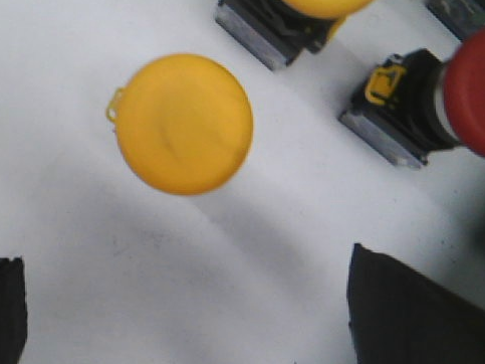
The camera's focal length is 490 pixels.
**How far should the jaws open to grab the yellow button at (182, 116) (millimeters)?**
~37 millimeters

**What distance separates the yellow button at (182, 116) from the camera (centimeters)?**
~13.3 centimeters

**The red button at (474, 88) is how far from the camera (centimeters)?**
~13.9 centimeters

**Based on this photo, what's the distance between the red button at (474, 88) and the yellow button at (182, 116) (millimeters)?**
~83 millimeters

